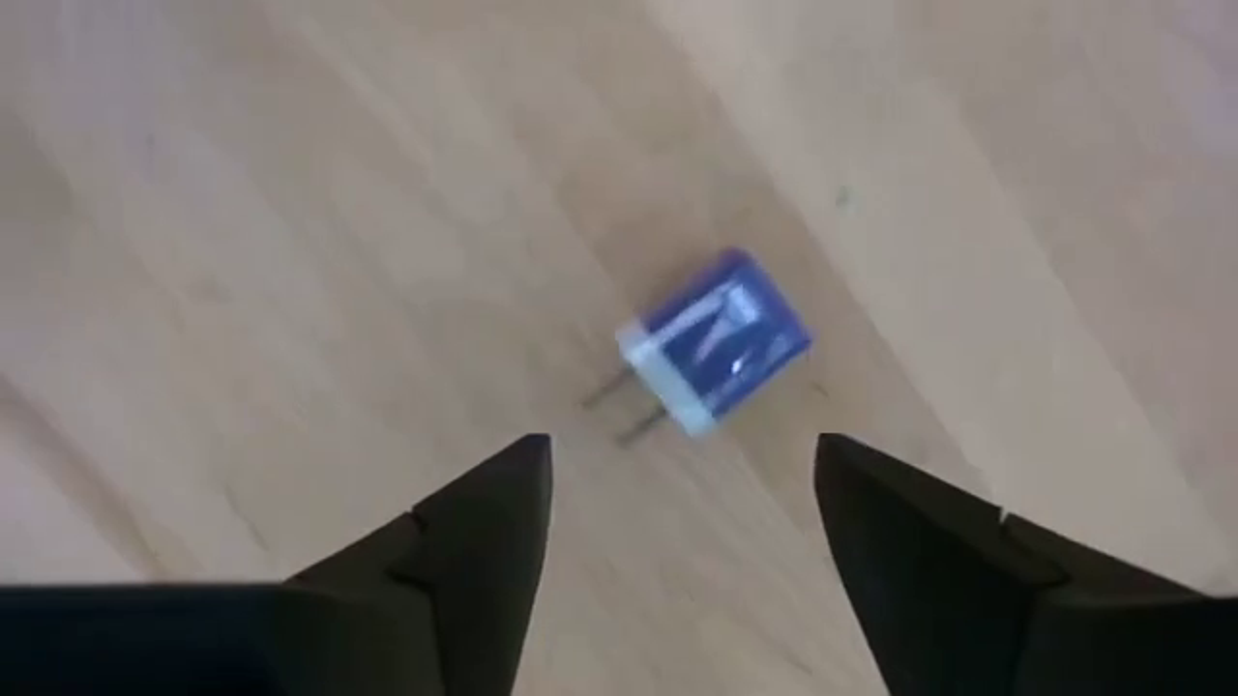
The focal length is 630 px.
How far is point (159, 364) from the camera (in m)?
0.164
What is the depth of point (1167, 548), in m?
0.183
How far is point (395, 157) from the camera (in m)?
0.158
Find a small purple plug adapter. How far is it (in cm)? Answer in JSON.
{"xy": [712, 356], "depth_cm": 14.6}
